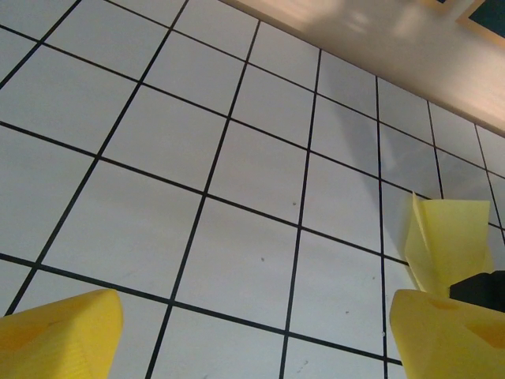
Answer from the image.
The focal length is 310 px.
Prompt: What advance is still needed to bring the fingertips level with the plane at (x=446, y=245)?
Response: 227 millimetres

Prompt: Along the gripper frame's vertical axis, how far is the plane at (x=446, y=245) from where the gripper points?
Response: Down by 143 millimetres

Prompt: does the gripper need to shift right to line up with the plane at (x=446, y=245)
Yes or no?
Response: Yes

